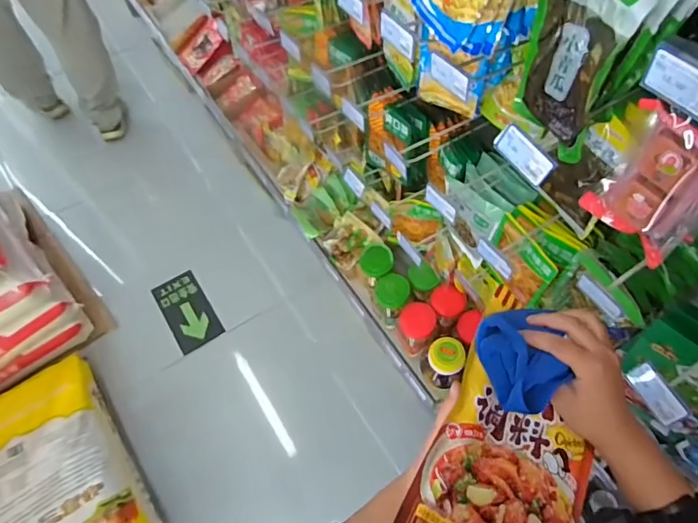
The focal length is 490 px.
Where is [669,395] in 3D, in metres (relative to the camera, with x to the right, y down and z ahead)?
(0.409, 0.171, 0.575)

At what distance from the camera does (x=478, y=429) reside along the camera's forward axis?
16.70 inches

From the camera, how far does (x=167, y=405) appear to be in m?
1.583

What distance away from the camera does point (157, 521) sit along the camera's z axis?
1.297 m

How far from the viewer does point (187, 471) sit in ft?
4.919

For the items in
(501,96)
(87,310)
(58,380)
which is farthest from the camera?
(87,310)

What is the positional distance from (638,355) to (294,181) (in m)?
1.191

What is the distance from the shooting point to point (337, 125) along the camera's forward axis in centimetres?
144.3

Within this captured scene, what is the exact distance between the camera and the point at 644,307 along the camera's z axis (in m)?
0.724

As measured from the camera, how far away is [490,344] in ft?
1.444

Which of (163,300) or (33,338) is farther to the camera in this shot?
(163,300)

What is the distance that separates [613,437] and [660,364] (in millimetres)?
381

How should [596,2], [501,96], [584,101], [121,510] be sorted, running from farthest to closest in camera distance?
[121,510] > [501,96] > [584,101] > [596,2]

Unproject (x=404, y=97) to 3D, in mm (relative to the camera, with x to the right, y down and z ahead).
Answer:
(126, -359, 1051)

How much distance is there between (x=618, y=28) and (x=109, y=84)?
6.917 feet

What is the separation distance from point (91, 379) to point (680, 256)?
1.565m

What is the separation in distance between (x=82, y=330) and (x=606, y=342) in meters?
1.647

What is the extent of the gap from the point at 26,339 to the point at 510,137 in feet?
4.971

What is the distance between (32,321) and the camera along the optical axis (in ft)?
4.912

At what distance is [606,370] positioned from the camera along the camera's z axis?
41.0cm

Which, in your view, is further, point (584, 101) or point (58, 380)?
point (58, 380)

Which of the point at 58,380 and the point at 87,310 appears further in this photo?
the point at 87,310

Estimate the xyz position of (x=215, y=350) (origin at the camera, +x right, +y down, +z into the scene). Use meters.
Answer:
(-0.426, 0.292, 1.656)
